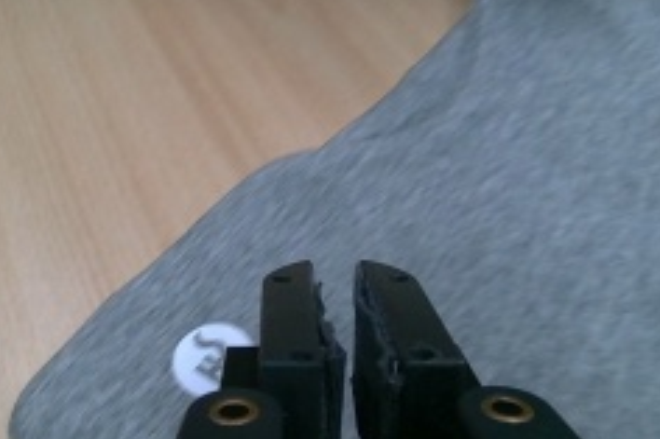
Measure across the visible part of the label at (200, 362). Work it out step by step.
Actual size ≈ 1.8 cm
Endpoints: (180, 383), (237, 325)
Apparent size = √((237 - 180)² + (383 - 325)²) = 81 px
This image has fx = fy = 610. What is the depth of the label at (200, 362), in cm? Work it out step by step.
Distance from the camera = focal length · actual size / apparent size = 610 · 1.8 / 81 = 13.6 cm
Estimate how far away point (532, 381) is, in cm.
13.2
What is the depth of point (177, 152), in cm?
17.1
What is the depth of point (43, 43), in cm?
20.0
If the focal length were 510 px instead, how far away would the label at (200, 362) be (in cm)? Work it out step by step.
Distance from the camera = focal length · actual size / apparent size = 510 · 1.8 / 81 = 11.3 cm
